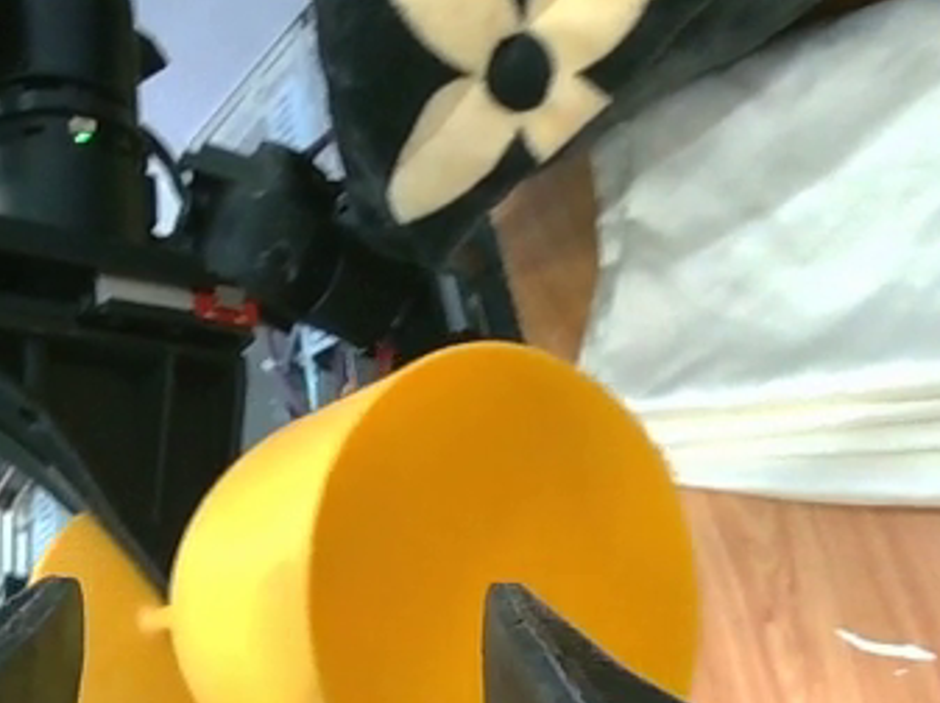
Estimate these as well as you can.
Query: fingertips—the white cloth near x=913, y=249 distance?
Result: It's 34.5 cm.
